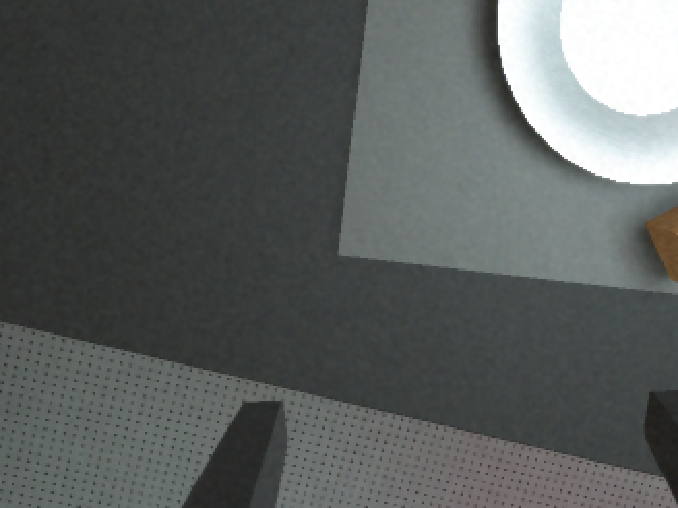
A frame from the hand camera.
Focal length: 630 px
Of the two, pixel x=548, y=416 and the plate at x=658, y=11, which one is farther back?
pixel x=548, y=416
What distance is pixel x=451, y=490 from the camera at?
1359 millimeters
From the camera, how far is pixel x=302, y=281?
385 millimeters
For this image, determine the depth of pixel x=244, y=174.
373 millimeters
